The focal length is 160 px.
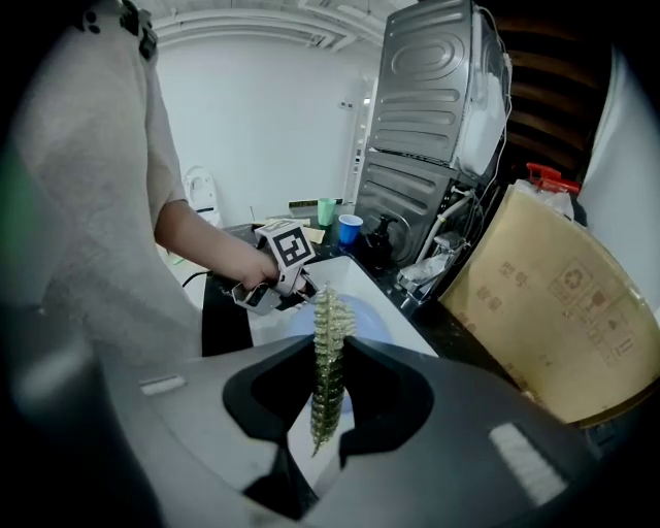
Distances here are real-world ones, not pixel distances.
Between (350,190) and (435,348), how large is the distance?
2571 millimetres

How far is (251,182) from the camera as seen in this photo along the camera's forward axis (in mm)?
1765

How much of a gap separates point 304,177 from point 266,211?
738 mm

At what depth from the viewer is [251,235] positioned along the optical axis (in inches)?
18.50

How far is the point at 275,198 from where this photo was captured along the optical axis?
204.5 cm

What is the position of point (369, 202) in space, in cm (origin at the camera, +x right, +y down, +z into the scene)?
(19.7, -31.6, 82.3)

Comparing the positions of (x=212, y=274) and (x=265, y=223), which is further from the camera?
(x=265, y=223)

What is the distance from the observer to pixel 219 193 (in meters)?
1.650

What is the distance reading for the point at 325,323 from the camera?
95mm

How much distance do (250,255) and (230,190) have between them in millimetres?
2108

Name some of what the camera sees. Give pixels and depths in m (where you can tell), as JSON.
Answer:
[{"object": "scrubber", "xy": [327, 356], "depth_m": 0.089}, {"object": "plate", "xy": [368, 315]}]

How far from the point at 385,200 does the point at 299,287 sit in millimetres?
650

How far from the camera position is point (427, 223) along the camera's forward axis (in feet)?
1.842

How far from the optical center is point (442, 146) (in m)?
0.411

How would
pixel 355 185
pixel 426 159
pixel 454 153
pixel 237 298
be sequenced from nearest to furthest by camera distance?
1. pixel 237 298
2. pixel 454 153
3. pixel 426 159
4. pixel 355 185

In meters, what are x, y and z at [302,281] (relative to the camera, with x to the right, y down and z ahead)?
(-0.056, 0.038, 0.269)

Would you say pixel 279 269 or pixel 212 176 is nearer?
pixel 279 269

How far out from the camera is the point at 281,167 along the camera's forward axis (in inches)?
71.82
